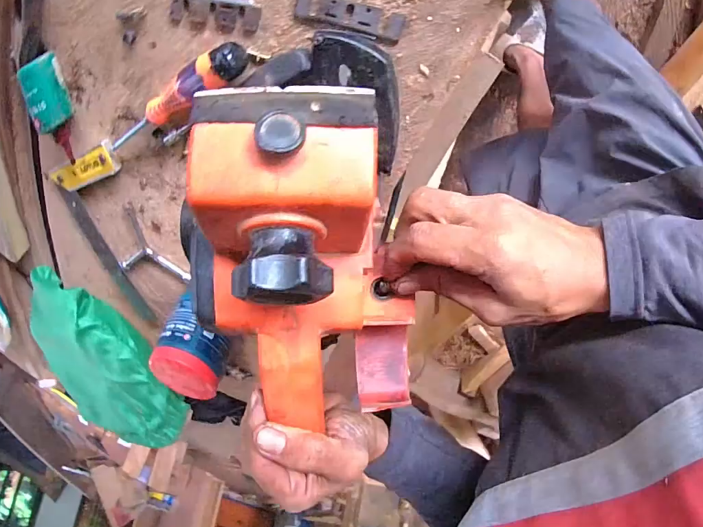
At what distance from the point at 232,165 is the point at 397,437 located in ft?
0.822

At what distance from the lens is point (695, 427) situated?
0.146 m

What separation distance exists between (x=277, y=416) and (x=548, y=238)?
18.3cm

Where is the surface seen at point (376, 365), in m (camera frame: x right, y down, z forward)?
(0.015, 0.064, 0.261)

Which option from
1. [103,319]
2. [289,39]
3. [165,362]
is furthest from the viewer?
[103,319]

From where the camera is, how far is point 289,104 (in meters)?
0.160

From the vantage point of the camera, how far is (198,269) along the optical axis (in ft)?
0.687

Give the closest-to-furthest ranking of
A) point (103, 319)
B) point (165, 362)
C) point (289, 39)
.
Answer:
point (289, 39) → point (165, 362) → point (103, 319)

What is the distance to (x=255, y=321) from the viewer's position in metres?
0.214

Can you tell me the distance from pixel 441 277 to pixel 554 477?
15.2cm

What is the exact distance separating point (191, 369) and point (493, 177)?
0.528m

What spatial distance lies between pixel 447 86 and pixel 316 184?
182mm

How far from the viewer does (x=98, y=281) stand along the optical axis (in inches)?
22.28

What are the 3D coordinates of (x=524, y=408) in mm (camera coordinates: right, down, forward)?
(142, 123, 319)

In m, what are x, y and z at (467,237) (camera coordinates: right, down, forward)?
(0.061, -0.014, 0.218)

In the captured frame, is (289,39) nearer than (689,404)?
No

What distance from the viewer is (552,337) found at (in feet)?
0.983

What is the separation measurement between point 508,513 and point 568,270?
16.5cm

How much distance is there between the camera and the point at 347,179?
0.530 ft

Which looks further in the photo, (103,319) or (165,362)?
(103,319)

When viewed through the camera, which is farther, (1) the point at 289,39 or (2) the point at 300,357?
(1) the point at 289,39

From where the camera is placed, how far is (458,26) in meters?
0.255

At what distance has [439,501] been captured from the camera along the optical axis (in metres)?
0.344
